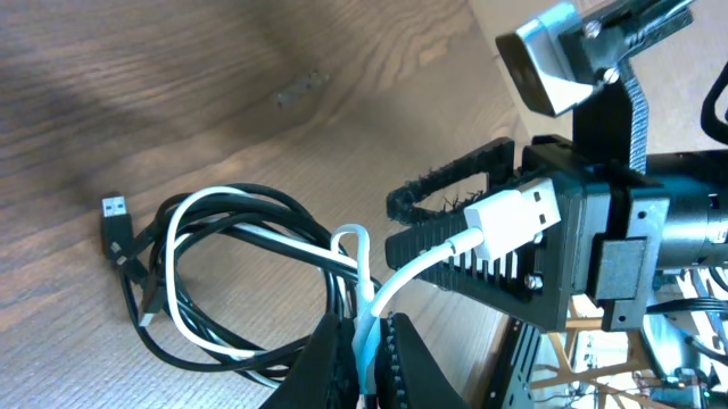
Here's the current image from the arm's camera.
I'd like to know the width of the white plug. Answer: 2.2cm
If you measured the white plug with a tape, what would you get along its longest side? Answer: 3.1cm
